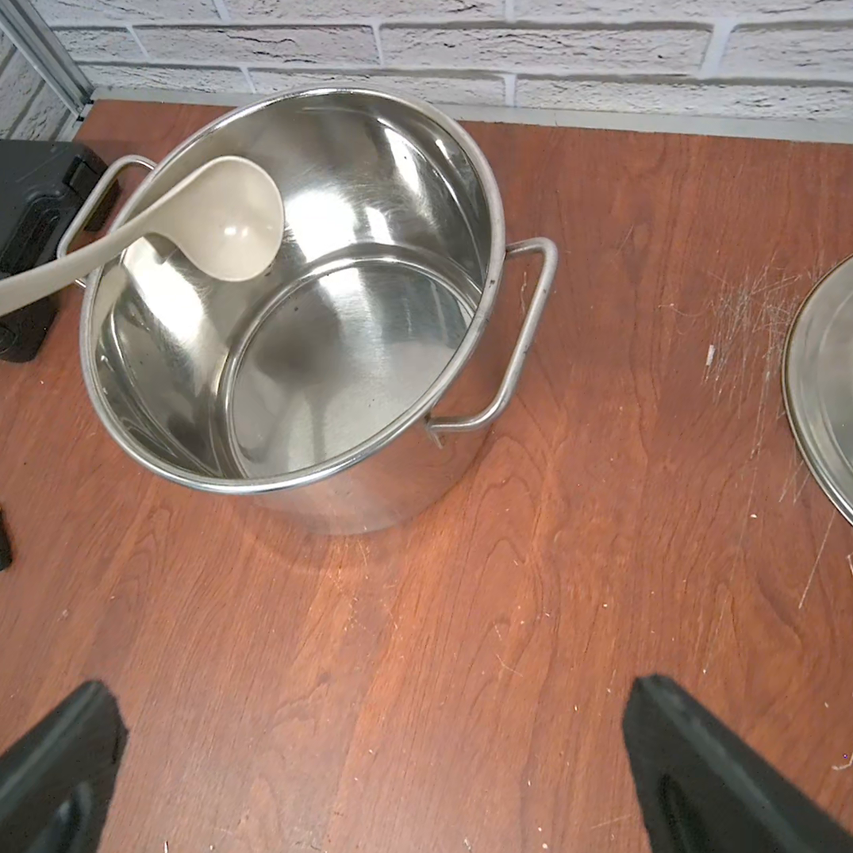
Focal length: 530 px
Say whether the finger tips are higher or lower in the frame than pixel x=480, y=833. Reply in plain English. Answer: The finger tips are higher in the frame.
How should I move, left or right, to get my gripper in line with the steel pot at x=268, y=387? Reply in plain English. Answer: Left, that's it.
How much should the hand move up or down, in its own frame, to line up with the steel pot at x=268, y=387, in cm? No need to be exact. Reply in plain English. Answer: Move the gripper 11 cm down.
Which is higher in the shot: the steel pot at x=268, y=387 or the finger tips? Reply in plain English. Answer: The steel pot at x=268, y=387 is higher in the shot.
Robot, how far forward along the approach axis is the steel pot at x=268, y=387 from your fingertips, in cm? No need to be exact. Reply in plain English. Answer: Still 37 cm.
